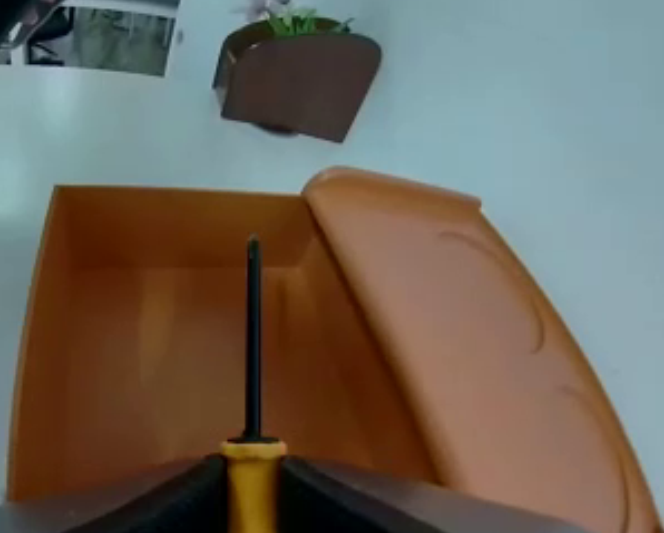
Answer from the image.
point (230, 201) vs point (81, 395), which is further away Answer: point (230, 201)
How far is point (161, 217) from where the picture was taken in mm? Digits only. Answer: 150
What's the depth of point (319, 342) in this frame in mm? Digits only. Answer: 191
Please compute the straight-line distance between point (230, 201) and point (319, 342). In mm, please. Digits only. Answer: 92
Point (41, 134) or point (375, 83), farther from camera? Answer: point (375, 83)
How far away from the viewer does point (353, 395) sit in mm? Digits only. Answer: 171
